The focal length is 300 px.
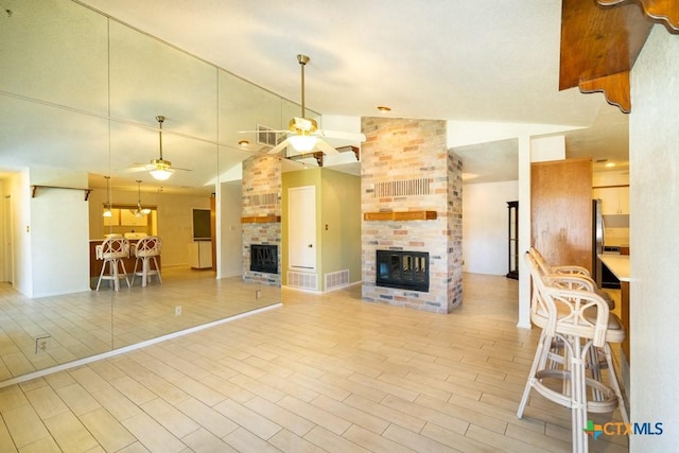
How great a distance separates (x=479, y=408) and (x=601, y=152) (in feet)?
14.7

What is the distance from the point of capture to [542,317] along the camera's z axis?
1.92 metres

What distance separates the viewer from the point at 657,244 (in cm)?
104

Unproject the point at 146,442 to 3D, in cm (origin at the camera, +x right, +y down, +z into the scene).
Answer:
(-116, 131, 182)

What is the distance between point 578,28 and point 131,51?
3885 millimetres

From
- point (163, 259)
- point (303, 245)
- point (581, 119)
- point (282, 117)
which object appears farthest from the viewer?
point (303, 245)

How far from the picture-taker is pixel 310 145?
9.47 feet

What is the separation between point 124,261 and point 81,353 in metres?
0.98

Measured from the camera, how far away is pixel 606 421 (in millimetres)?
2012

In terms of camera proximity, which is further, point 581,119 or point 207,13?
point 581,119

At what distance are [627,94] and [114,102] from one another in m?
4.10

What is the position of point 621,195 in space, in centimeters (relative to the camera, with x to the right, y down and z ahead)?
(605, -66, 646)

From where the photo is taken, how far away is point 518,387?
2.39 metres

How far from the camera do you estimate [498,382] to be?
248cm

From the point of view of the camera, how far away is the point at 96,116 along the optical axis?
3.03m

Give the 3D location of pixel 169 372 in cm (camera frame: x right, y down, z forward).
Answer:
(-152, 131, 269)

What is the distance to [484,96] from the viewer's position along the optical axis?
287 cm

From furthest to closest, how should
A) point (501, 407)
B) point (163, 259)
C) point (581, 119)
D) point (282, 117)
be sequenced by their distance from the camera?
point (282, 117) → point (163, 259) → point (581, 119) → point (501, 407)

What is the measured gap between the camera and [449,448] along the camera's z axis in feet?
5.78

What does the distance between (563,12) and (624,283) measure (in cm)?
221

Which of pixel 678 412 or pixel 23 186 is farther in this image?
pixel 23 186

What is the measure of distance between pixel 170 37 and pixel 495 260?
8069mm

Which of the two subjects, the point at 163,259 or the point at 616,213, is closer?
the point at 163,259
